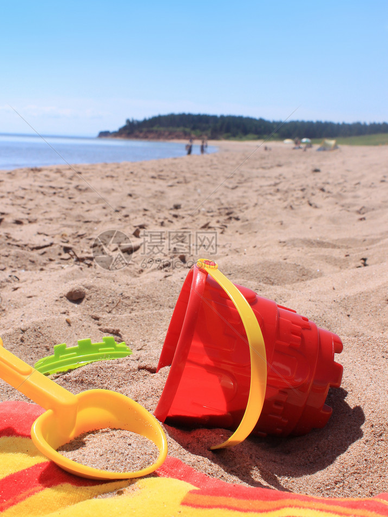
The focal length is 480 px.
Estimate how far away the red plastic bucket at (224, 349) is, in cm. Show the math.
Edge pixels: (166, 334), (339, 386)
Physical span ≈ 19.3 cm
Span in pixels = sqrt((339 - 166)^2 + (386 - 334)^2) = 181 px
Depth = focal length * physical span / span in pixels = 480 * 19.3 / 181 = 51.2 cm
